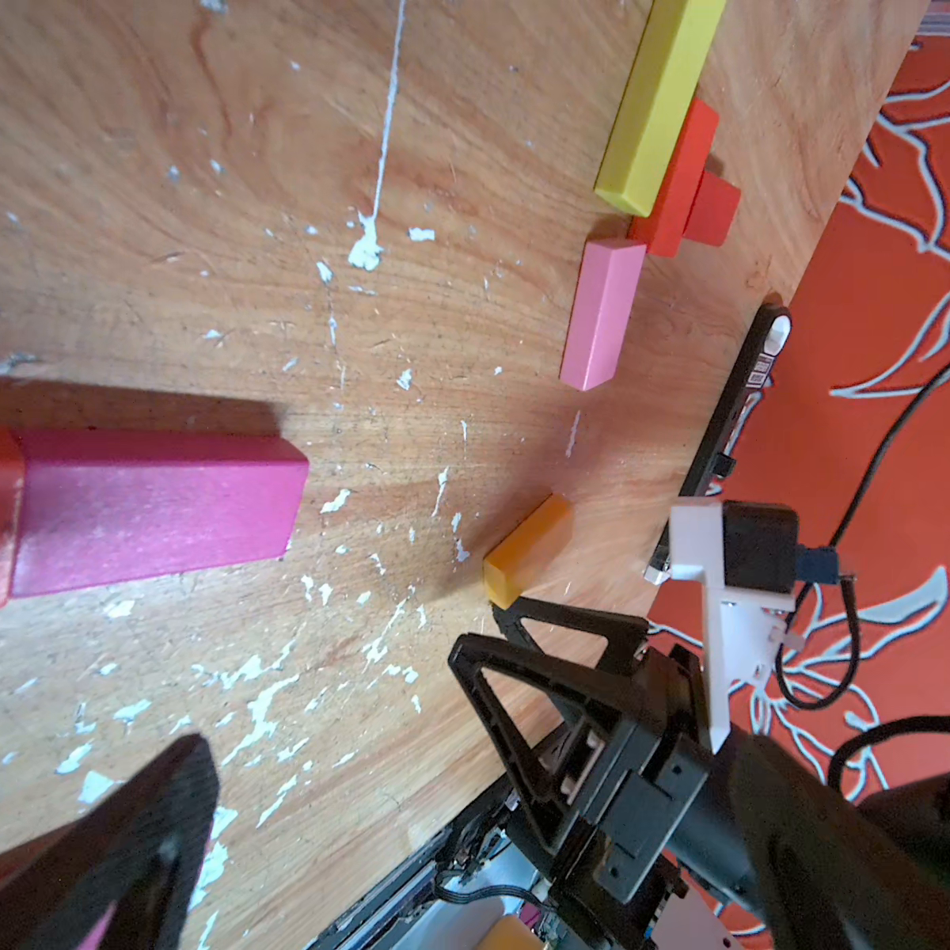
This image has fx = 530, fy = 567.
How far ahead of your fingertips is the long yellow block @ (633, 176), counting only the way the gripper faces? -> About 16.8 cm
Would the pink block @ (138, 503) remain out ahead of the end effector after it moves 6 cm forward? Yes or no? -> No
How far must I translate sideways so my jaws align with the pink block @ (138, 503)? -> Left by 7.0 cm
The long yellow block @ (633, 176), relative to the gripper: left side or right side? -> Right
How much do I need to move up or down, in my own frame, to center the gripper on the long yellow block @ (633, 176)? -> Up by 8.7 cm
